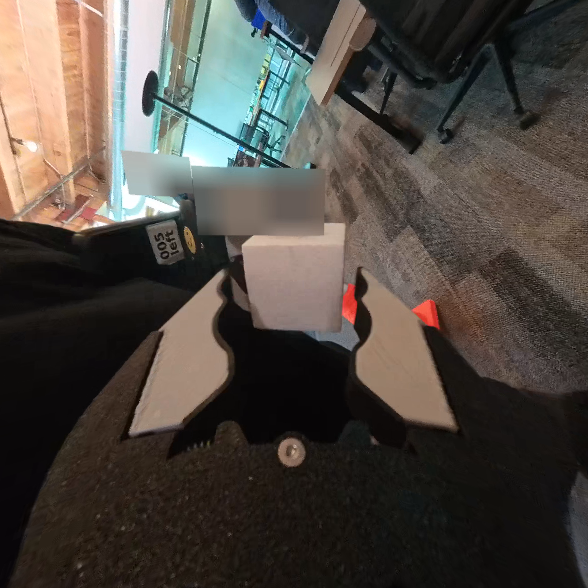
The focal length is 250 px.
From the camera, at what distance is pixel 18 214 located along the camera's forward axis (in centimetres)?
312.5

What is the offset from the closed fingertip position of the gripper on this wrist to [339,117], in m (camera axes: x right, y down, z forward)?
(0.529, -2.036, 2.717)

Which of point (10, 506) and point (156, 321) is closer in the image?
point (10, 506)

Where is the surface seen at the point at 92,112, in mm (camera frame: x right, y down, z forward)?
(-3533, -3174, 4316)

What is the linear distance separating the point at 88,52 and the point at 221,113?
2.03m

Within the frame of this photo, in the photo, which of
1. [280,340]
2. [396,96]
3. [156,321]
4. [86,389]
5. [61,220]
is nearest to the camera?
[86,389]

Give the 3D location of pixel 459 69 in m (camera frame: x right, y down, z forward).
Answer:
(0.625, -0.847, 0.929)

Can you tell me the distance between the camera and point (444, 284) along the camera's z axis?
113.3 cm

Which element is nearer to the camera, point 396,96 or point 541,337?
point 541,337

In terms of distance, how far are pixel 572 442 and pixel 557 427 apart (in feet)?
0.28

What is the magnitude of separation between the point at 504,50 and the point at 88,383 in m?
1.65

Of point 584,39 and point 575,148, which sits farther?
point 584,39

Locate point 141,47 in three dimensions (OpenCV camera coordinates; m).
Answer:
(-2.151, -3.475, 3.476)

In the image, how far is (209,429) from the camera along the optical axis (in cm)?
6.7

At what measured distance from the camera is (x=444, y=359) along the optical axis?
79 millimetres

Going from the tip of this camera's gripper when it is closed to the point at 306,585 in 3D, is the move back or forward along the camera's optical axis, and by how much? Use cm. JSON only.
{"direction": "back", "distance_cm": 11.6}

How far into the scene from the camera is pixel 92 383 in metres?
0.17

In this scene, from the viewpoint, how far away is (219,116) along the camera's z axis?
14.334 feet

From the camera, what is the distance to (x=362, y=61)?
217.3 cm

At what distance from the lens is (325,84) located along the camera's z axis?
128.8 centimetres

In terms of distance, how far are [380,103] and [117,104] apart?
12.279 feet

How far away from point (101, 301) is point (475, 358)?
3.768 ft

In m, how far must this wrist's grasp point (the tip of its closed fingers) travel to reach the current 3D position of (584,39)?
1.60

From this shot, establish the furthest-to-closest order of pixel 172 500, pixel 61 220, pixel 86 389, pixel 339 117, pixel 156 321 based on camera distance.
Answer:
1. pixel 61 220
2. pixel 339 117
3. pixel 156 321
4. pixel 86 389
5. pixel 172 500

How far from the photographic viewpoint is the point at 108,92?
3.44 metres

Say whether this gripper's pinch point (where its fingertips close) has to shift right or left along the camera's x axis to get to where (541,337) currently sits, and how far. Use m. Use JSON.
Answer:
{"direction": "right", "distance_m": 0.791}

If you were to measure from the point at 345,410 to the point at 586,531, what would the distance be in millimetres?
854
